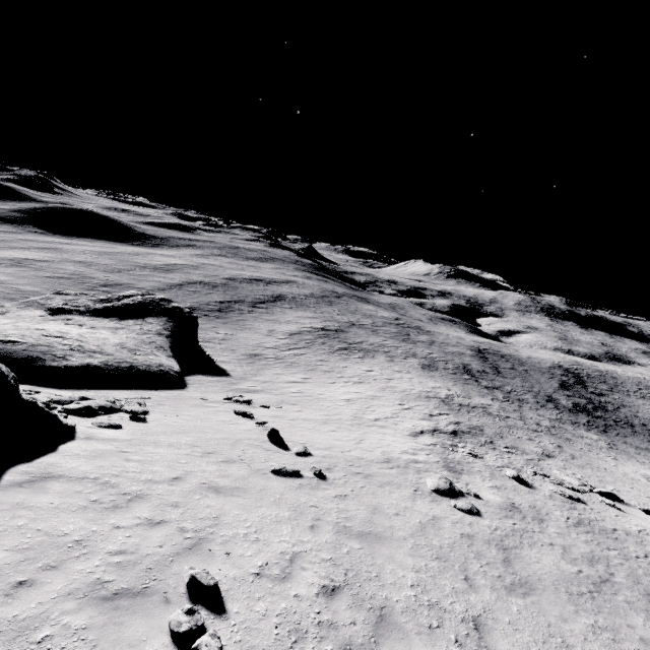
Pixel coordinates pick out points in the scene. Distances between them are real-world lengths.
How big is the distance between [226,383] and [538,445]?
25.8 meters

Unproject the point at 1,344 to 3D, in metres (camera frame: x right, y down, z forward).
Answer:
(-19.41, 1.19, 19.50)

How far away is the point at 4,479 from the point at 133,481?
259 cm

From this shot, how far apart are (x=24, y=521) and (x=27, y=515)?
0.64 feet

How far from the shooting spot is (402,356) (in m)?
49.1

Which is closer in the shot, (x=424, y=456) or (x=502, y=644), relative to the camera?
(x=502, y=644)

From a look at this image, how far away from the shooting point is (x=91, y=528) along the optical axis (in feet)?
21.8

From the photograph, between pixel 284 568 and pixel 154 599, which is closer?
pixel 154 599

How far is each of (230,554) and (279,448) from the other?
7.15 m

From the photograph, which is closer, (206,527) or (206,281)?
(206,527)

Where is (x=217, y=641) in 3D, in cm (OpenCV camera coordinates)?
(-163, 482, 495)

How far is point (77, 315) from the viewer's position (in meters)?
32.8

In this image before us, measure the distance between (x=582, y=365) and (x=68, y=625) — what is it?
93.1 meters

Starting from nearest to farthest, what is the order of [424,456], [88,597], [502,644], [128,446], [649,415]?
[88,597]
[502,644]
[128,446]
[424,456]
[649,415]

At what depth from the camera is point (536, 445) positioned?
25.9 metres

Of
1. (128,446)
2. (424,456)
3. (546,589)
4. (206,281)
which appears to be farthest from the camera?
(206,281)

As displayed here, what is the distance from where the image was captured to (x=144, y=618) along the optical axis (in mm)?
5148

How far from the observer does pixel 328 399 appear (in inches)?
1040

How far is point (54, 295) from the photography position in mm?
37469

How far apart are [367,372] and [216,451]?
2759 cm

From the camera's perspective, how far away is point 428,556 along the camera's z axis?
889cm

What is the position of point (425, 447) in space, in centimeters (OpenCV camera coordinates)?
(595, 728, 1934)

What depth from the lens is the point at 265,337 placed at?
47938 mm
